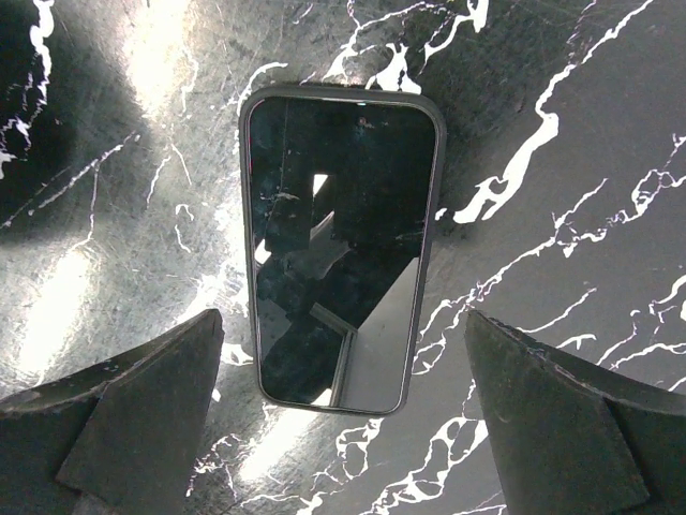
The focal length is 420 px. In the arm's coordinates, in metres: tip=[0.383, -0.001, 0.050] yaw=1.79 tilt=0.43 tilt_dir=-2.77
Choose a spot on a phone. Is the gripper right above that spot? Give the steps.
Phone: at (341, 163)
Spot straight below the gripper: (348, 273)
Offset right in the picture: about -0.002 m
Offset up in the picture: about 0.048 m
Picture right, in the arm's axes = (cos(yaw), sin(yaw)) = (cos(1.79), sin(1.79)) = (-0.217, 0.976)
Picture up, in the arm's axes = (-sin(yaw), cos(yaw)) = (-0.976, -0.217)
Move = offset right * picture right + offset up * picture up = -0.002 * (-0.217, 0.976) + 0.048 * (-0.976, -0.217) = (-0.046, -0.012) m
Target = tip + move = (0.383, -0.001) + (-0.046, -0.012) = (0.337, -0.013) m
Distance to move = sqrt((-0.046)^2 + (-0.012)^2) = 0.048 m
Lined up (within 0.02 m)? 0.048 >= 0.02, so no
